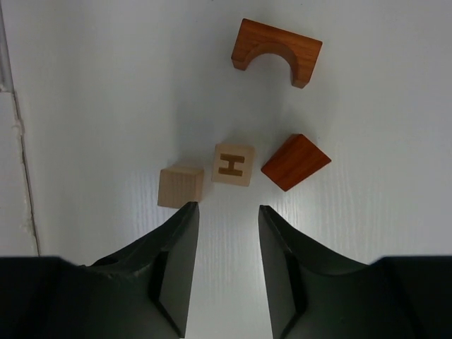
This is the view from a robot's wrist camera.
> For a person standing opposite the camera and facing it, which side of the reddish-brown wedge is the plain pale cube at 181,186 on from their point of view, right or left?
Right
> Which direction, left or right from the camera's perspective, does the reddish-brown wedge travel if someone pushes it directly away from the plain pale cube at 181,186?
Right
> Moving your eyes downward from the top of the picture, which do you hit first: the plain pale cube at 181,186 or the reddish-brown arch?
The reddish-brown arch
